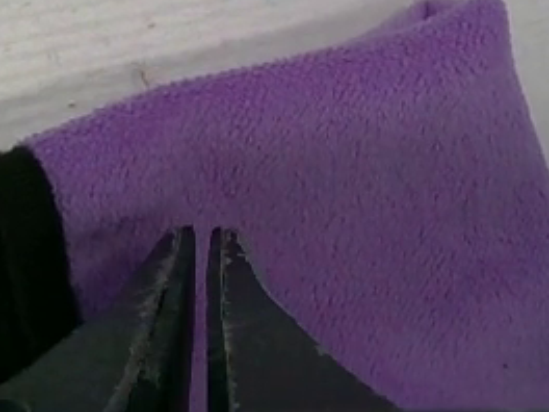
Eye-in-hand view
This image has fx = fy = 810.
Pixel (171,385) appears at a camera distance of 8.3 centimeters.
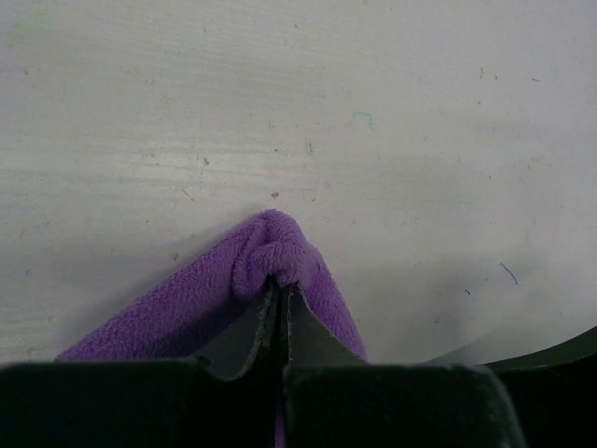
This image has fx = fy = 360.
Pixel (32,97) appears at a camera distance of 12.0 centimeters.
